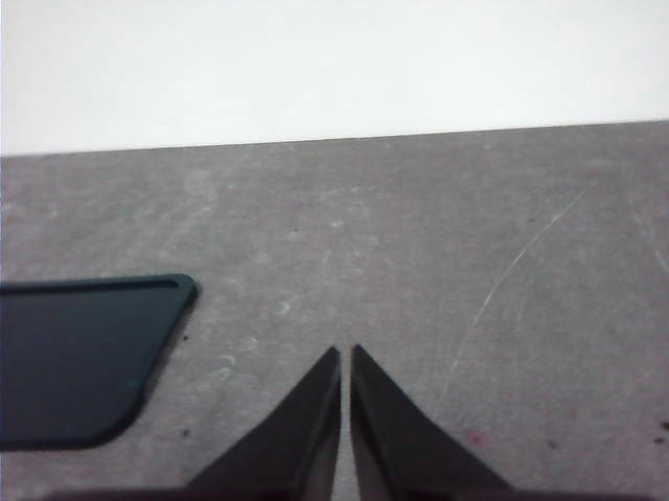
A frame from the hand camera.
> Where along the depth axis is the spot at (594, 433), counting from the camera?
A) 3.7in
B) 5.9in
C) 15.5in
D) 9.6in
D
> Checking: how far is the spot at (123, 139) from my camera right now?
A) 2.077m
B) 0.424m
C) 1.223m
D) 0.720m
D
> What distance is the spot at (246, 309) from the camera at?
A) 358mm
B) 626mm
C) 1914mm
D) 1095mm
A
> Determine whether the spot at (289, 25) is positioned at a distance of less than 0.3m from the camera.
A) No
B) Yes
A
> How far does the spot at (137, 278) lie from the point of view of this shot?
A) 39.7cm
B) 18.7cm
A
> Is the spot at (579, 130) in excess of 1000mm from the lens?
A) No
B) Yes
A
